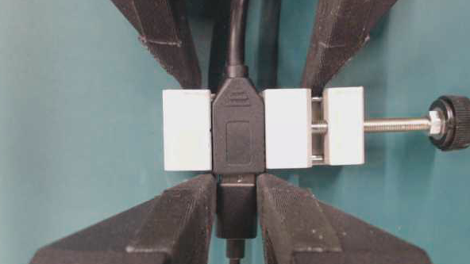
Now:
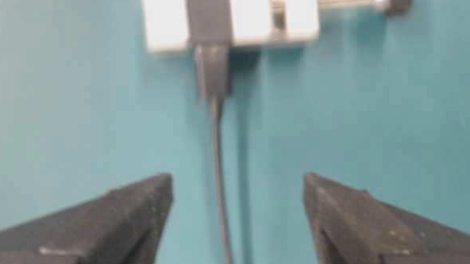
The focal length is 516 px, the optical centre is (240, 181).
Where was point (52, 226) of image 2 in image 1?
on the gripper
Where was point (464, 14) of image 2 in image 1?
out of view
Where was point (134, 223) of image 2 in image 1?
on the gripper
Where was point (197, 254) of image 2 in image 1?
out of view
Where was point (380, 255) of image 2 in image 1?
on the gripper
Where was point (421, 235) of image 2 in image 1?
on the gripper
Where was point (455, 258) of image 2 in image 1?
on the gripper
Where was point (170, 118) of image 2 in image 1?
out of view
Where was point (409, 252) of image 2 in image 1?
on the gripper
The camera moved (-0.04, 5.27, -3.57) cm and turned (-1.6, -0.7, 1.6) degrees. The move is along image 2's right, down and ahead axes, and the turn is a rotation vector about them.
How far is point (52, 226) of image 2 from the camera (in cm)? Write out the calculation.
Match in image 1: it moves with the camera, so can't triangulate
Depth by eye ~ 10.2 cm
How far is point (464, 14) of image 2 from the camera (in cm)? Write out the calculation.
Match in image 1: out of view, so can't triangulate
Depth by eye ~ 21.0 cm
